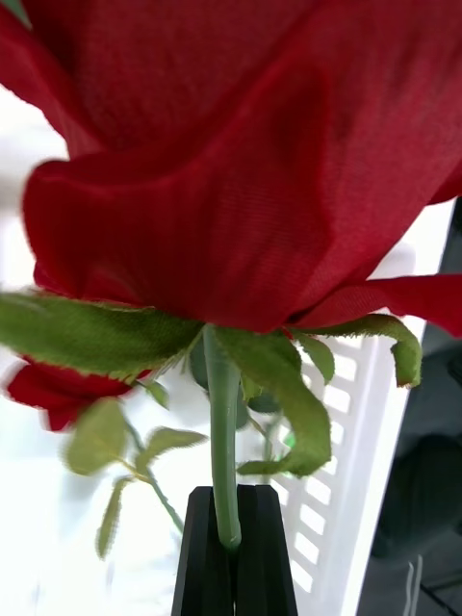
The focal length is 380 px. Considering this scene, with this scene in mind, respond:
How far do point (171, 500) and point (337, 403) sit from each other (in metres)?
0.150

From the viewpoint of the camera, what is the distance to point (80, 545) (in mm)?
267

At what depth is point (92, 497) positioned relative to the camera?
265 millimetres

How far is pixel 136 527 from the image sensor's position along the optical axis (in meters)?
0.286

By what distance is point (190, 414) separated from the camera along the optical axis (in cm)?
29.2

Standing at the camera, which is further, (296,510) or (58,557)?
(296,510)

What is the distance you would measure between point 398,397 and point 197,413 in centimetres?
14.6

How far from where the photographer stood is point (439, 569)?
2209 mm

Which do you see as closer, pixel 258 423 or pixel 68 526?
pixel 68 526

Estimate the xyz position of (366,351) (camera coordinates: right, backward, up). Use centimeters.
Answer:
(10.1, -27.2, -3.1)

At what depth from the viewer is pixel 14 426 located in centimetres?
23.7

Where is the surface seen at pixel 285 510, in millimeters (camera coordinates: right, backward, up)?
(51, -325, -174)

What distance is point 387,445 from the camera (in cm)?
25.9

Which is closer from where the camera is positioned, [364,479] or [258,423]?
[364,479]

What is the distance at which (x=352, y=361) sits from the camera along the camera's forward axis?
0.280 m

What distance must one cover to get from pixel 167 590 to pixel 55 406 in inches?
8.88

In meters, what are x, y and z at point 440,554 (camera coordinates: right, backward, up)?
(1.253, -2.188, -1.438)

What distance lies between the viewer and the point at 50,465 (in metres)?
0.248

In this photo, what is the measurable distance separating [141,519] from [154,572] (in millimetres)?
54

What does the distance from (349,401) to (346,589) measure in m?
0.132

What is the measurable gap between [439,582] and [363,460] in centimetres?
273.9
